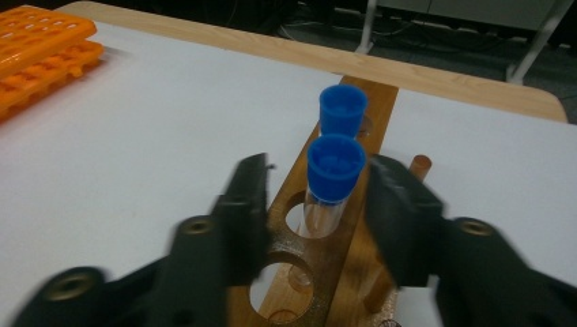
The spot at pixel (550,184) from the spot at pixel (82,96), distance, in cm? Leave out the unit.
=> 45
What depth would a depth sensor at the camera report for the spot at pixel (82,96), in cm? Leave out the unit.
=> 32
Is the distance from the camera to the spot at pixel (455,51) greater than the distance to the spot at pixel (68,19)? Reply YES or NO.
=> YES.
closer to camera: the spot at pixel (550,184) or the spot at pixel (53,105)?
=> spot at pixel (550,184)
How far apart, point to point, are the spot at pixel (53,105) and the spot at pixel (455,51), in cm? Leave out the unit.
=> 187
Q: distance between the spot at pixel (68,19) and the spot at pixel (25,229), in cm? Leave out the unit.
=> 26
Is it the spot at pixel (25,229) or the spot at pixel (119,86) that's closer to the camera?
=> spot at pixel (25,229)
